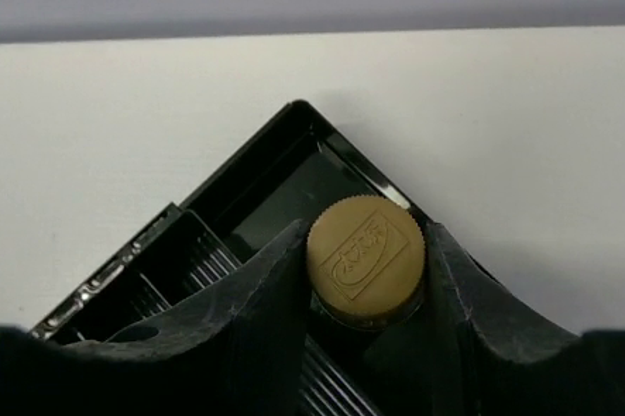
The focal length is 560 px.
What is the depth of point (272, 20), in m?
0.363
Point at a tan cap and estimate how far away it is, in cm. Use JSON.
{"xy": [366, 243], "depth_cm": 12.1}
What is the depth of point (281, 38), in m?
0.367
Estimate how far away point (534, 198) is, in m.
0.344
